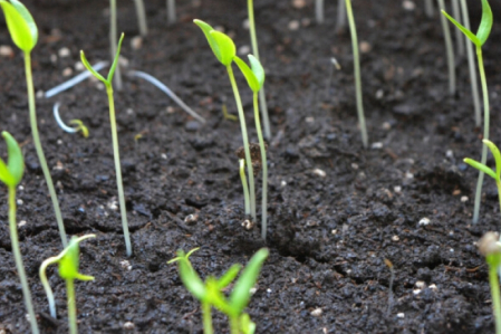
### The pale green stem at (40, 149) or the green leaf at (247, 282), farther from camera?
The pale green stem, it's more distant.

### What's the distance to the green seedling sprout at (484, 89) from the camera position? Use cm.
About 24.8 cm from the camera.

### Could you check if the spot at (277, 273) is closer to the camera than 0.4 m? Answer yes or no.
yes

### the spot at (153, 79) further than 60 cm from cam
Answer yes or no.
no

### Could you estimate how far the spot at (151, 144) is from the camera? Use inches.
It's about 11.2 in away.

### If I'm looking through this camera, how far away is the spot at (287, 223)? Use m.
Roughly 0.257 m from the viewpoint.

